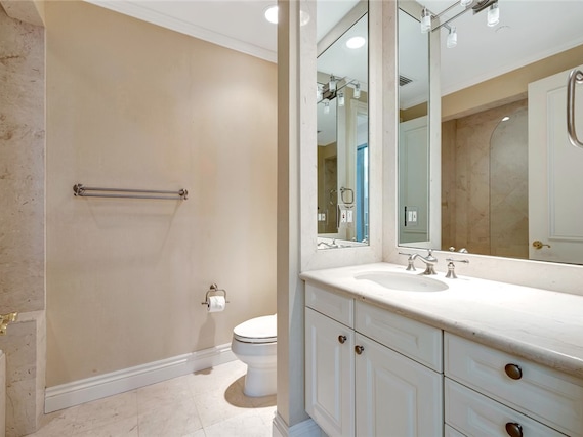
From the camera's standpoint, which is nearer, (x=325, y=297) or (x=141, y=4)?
(x=325, y=297)

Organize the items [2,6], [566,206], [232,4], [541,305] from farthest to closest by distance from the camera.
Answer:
[232,4], [2,6], [566,206], [541,305]

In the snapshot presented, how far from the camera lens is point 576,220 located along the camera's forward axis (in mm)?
1065

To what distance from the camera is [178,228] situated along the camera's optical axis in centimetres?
207

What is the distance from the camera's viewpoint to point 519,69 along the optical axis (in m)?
1.21

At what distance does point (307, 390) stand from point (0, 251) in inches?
69.7

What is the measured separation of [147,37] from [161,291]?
1.80 m

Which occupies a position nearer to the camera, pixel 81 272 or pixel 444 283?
pixel 444 283

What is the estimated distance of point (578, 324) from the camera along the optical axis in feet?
2.45

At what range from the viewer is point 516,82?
48.1 inches

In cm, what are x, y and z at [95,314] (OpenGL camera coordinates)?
(-126, -62, -180)

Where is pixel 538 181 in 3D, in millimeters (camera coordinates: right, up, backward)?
(1027, 153, -1152)

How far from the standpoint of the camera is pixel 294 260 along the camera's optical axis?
142 cm

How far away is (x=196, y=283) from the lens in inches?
83.8

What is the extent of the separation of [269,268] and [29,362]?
159 cm

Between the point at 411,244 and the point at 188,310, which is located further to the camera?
the point at 188,310

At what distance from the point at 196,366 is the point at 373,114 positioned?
220 centimetres

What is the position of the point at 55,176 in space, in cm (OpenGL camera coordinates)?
(-142, 25, -168)

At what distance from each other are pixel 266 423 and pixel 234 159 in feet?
6.01

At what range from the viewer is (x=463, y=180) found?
1.43m

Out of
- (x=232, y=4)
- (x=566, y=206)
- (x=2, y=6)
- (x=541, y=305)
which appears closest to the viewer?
(x=541, y=305)

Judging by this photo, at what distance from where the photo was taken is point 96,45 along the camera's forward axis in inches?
71.1

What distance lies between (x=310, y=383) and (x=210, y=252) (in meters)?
1.23
